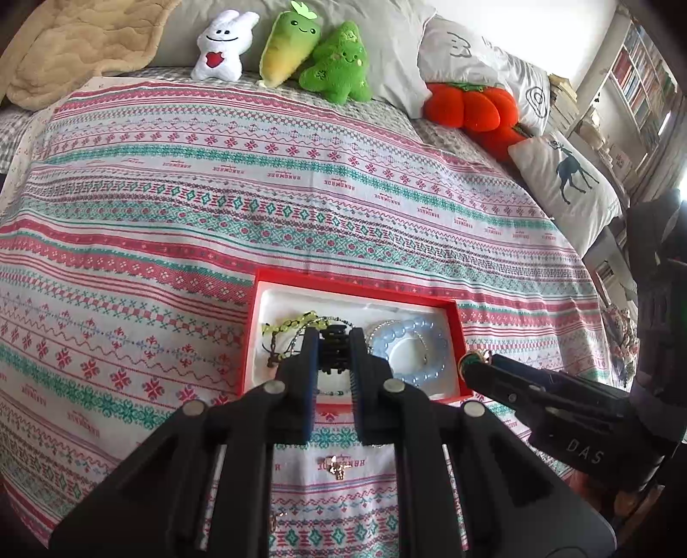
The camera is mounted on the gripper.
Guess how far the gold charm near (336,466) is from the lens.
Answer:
165 mm
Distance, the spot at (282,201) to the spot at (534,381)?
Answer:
276 mm
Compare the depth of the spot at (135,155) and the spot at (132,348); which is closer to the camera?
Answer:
the spot at (132,348)
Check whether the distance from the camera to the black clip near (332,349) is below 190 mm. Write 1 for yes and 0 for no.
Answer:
1
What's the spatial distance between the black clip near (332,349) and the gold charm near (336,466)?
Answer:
122 mm
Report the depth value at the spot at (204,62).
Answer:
362 mm
